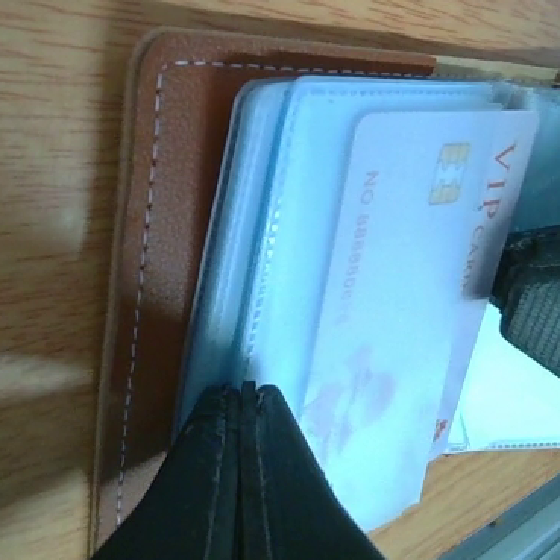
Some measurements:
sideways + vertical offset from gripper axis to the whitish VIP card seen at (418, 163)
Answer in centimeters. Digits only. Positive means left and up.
-2.9, 3.6
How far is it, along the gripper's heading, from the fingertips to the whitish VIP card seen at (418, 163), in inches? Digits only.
0.8
